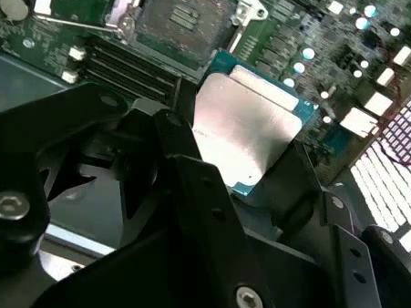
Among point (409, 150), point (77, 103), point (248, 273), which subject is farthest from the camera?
point (409, 150)

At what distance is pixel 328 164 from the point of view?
0.30m

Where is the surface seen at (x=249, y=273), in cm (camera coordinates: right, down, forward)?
(0.8, 2.2, 6.7)

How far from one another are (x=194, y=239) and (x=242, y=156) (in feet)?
0.28

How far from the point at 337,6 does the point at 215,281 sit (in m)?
0.23

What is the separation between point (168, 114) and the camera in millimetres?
113

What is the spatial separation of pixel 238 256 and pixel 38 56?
0.27 m

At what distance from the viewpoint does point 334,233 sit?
0.10 meters

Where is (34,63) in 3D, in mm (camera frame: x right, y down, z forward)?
(-137, -73, 289)

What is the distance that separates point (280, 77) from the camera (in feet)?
0.93

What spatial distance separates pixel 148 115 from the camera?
0.386 feet

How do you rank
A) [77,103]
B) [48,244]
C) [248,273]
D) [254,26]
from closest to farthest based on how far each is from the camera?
[248,273] → [77,103] → [48,244] → [254,26]

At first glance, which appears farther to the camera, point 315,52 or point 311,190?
point 315,52

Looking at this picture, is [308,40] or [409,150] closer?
[409,150]

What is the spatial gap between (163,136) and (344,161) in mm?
229

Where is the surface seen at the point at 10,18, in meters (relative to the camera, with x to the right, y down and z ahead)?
(-0.144, -0.100, 0.265)

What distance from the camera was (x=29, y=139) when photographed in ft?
0.26

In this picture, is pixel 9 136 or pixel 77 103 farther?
pixel 77 103

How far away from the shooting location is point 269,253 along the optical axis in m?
0.09

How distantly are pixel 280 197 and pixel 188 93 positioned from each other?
53 millimetres

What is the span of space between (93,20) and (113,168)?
202 millimetres

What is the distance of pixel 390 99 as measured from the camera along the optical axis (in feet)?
0.85

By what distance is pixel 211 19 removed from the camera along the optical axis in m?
0.26
